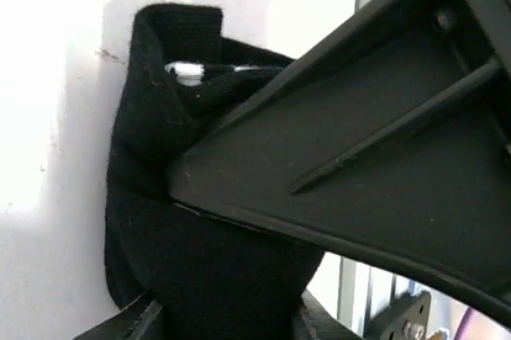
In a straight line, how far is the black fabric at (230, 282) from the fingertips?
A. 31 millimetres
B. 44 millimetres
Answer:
A. 31 millimetres
